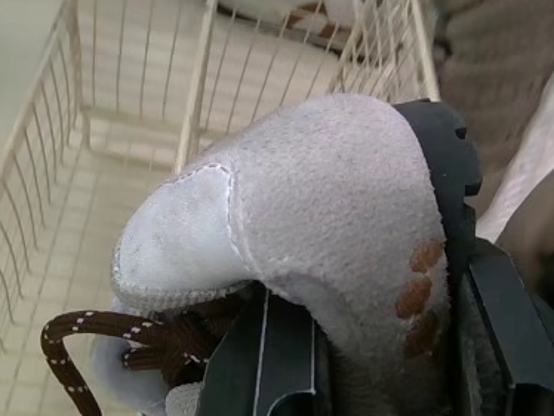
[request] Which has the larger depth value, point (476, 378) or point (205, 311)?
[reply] Point (205, 311), by depth.
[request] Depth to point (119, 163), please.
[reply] Estimated at 35.9cm.
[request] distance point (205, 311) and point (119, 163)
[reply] I'd say 28.8cm.
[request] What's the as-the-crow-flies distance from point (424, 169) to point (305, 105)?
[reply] Approximately 1.8cm.
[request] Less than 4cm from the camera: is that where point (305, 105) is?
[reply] No.
